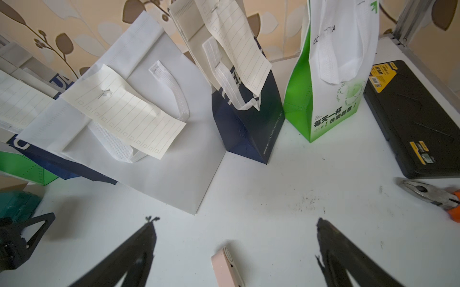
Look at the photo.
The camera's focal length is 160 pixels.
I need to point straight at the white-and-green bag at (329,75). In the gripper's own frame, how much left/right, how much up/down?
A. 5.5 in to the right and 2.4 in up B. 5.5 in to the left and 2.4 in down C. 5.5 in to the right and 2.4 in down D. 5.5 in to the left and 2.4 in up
A

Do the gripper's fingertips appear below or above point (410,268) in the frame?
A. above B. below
A

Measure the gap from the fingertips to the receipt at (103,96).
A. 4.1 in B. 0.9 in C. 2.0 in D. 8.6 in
D

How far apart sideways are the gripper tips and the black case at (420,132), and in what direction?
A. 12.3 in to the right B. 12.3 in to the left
A

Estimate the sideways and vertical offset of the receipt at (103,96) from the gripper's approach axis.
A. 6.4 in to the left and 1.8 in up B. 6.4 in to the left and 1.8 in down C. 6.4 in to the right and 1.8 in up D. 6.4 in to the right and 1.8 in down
A

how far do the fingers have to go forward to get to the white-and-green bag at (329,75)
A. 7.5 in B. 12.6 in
A

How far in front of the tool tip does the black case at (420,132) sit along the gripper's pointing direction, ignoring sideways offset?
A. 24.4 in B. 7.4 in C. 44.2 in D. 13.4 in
B

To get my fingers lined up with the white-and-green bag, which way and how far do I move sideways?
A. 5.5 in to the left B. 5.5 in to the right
B

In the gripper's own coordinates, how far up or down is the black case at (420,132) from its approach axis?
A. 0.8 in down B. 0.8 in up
A

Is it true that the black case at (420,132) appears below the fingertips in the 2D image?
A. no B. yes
A

